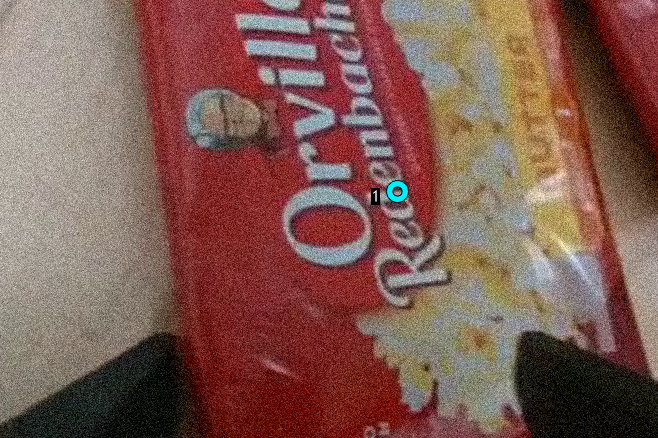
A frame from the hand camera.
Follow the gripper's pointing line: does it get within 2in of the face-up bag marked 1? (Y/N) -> Y.
